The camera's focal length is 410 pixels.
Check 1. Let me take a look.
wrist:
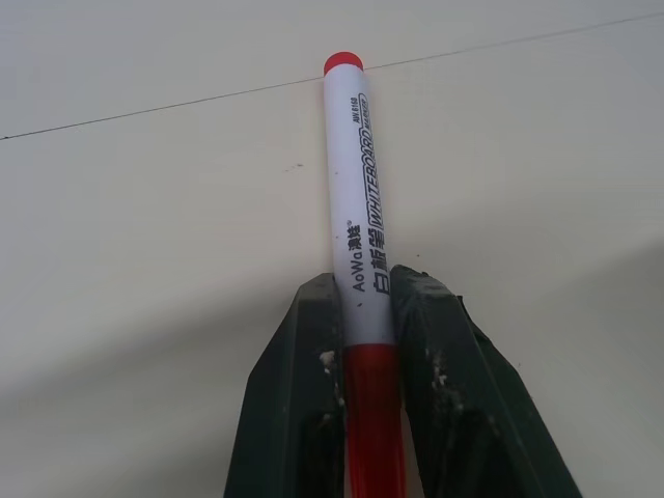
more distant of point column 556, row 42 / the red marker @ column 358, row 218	point column 556, row 42
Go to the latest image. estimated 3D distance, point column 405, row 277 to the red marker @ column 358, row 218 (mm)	20
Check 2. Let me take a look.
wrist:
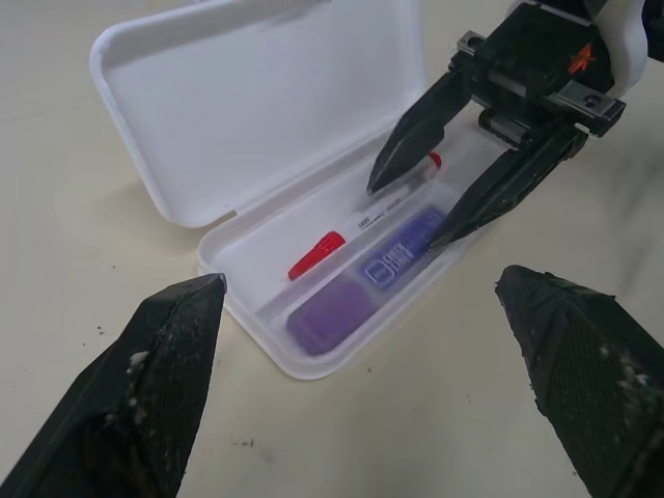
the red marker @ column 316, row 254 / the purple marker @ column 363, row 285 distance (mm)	27
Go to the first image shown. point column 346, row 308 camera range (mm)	92
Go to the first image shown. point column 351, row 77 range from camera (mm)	124
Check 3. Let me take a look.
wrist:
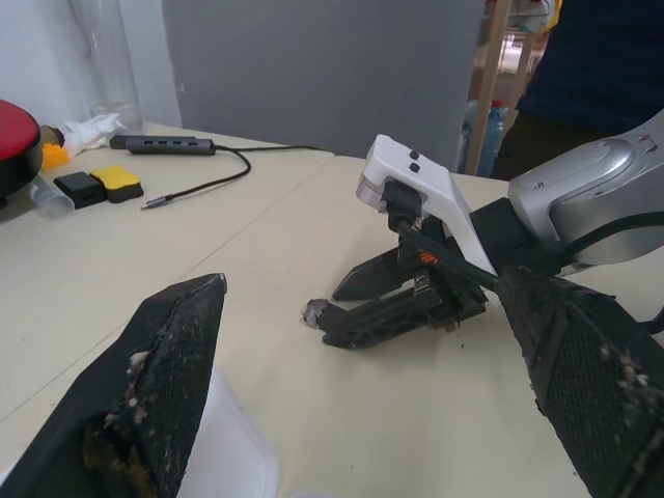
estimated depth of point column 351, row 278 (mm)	290
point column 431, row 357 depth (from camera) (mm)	260
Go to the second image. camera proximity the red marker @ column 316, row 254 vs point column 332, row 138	red marker @ column 316, row 254
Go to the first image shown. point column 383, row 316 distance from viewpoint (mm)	90
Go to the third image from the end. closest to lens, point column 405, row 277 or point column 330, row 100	point column 405, row 277
